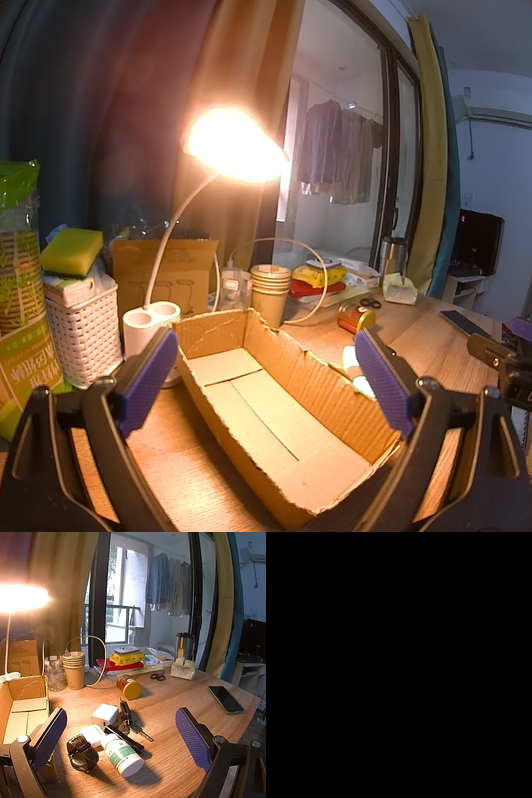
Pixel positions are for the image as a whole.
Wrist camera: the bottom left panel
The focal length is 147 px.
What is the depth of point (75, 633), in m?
0.551
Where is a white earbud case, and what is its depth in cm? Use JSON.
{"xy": [92, 734], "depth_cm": 25.4}
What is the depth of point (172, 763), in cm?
20.6
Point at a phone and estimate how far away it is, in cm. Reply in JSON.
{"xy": [225, 700], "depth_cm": 36.6}
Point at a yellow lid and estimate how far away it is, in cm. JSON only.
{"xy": [129, 686], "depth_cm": 39.4}
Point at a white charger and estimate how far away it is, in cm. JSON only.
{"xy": [104, 715], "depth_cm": 30.1}
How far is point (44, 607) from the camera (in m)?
0.454
